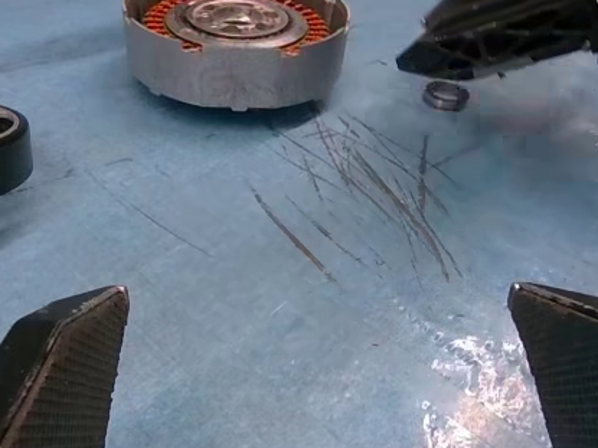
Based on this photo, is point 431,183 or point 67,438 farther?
point 431,183

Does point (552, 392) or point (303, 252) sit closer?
point (552, 392)

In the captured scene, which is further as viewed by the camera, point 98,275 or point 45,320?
point 98,275

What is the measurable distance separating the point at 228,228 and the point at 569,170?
0.142 meters

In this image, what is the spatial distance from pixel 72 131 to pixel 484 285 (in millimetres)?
159

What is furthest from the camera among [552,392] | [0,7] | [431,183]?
[0,7]

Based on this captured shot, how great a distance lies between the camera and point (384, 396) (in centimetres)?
14.0

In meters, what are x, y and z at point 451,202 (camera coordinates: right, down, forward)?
(0.054, -0.007, 0.207)

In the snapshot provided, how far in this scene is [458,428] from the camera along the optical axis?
13.5cm

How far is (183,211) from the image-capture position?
0.614ft

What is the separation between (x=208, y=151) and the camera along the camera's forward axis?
0.215 metres

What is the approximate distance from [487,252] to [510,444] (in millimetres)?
70

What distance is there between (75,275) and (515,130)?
0.192 m

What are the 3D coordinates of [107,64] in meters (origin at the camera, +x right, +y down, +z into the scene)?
(-0.089, -0.074, 0.263)

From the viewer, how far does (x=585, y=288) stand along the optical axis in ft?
0.588

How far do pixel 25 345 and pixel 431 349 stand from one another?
4.31 inches

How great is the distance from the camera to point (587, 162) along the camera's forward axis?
0.788 feet

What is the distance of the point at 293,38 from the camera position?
233 mm

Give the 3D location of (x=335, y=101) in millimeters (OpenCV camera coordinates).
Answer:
(16, -54, 257)

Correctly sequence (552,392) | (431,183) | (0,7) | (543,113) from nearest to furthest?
1. (552,392)
2. (431,183)
3. (543,113)
4. (0,7)

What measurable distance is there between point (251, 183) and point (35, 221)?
0.239 ft

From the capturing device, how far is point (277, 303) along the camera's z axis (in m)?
0.160

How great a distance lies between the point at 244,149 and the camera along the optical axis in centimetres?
22.0
